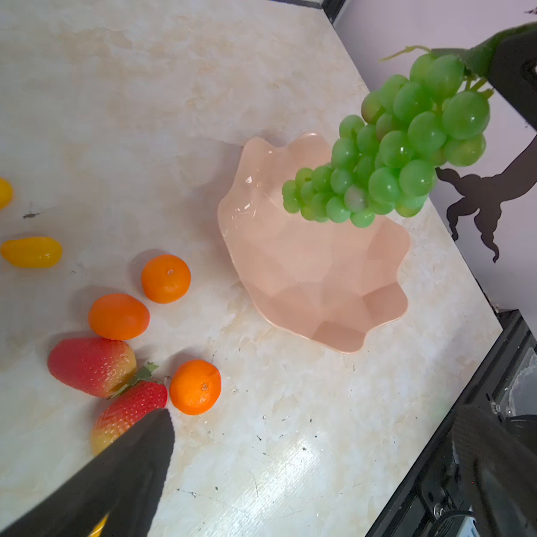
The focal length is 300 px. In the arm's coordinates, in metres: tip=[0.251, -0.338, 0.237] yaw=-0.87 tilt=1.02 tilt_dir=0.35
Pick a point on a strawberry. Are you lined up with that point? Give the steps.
Strawberry: at (93, 364)
Where the gripper would land if lowered straight down: (187, 420)
Gap right in the image ≈ -0.079 m
Gap up in the image ≈ 0.035 m
Image right, in the arm's axes = (cos(yaw), sin(yaw)) = (cos(-0.87), sin(-0.87)) = (0.645, -0.764)
Image up, in the arm's axes = (-sin(yaw), cos(yaw)) = (0.764, 0.645)
Move = gap right × image right + gap up × image up = -0.079 × (0.645, -0.764) + 0.035 × (0.764, 0.645) = (-0.024, 0.083) m
New position = tip + move = (0.251, -0.338) + (-0.024, 0.083) = (0.227, -0.255) m
Distance to move = √((-0.024)² + 0.083²) = 0.086 m
Lined up (within 0.02 m)? 0.086 ≥ 0.02, so no
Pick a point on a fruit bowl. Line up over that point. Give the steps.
Fruit bowl: at (317, 273)
Where the gripper would land if lowered straight down: (187, 420)
Gap right in the image ≈ 0.133 m
Gap up in the image ≈ 0.159 m
Image right, in the arm's axes = (cos(yaw), sin(yaw)) = (cos(-0.87), sin(-0.87)) = (0.645, -0.764)
Image up, in the arm's axes = (-sin(yaw), cos(yaw)) = (0.764, 0.645)
Move = gap right × image right + gap up × image up = 0.133 × (0.645, -0.764) + 0.159 × (0.764, 0.645) = (0.207, 0.001) m
New position = tip + move = (0.251, -0.338) + (0.207, 0.001) = (0.458, -0.337) m
Distance to move = √(0.207² + 0.001²) = 0.207 m
Lined up already (within 0.02 m)? 0.207 ≥ 0.02, so no
